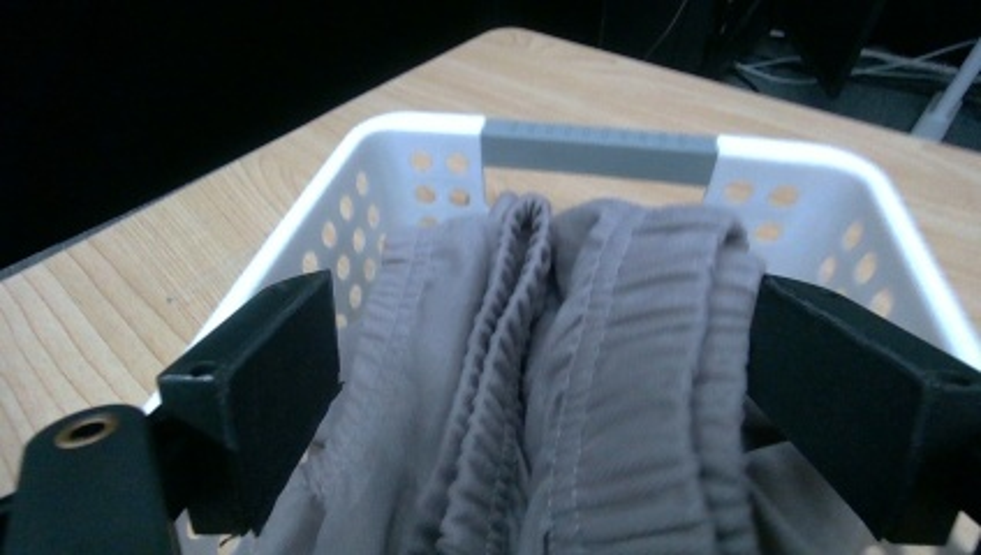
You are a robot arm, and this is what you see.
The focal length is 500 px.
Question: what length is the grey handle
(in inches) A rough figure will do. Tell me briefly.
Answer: 3 inches end to end.

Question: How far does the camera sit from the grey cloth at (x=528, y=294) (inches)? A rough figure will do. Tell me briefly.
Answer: I'd estimate 4 inches.

